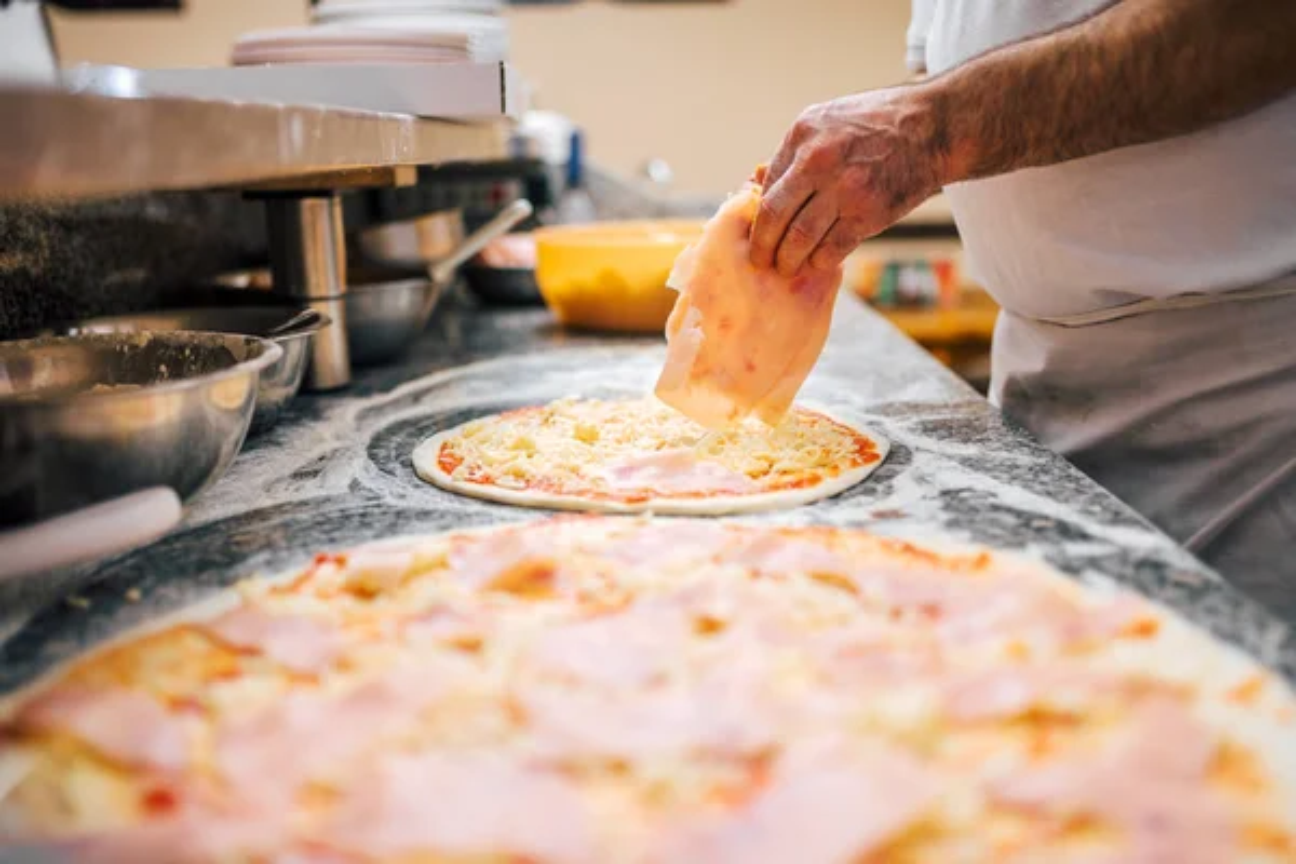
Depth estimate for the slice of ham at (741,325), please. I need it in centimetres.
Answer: Around 112.9 cm
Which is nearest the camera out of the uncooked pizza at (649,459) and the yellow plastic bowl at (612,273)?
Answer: The uncooked pizza
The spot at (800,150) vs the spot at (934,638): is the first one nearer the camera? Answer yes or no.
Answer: No
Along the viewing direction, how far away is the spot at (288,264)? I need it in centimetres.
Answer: Around 128.6 cm
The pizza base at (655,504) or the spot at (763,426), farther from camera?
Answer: The spot at (763,426)
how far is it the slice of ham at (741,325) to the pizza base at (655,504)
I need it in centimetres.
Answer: Around 17.9 cm
